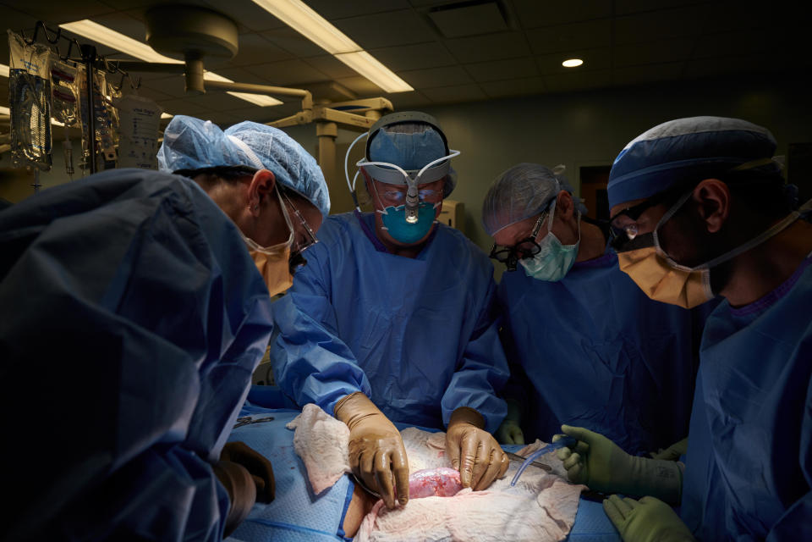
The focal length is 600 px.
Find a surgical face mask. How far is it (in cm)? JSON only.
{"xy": [673, 273], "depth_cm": 85.3}
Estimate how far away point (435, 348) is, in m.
1.217
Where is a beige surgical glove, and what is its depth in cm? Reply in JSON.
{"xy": [375, 448], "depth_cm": 93.3}
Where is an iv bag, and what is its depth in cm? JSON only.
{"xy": [29, 103], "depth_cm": 111.0}
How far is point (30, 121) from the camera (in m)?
1.110
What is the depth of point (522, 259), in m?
1.257
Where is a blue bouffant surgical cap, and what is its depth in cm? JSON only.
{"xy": [687, 154], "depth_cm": 82.0}
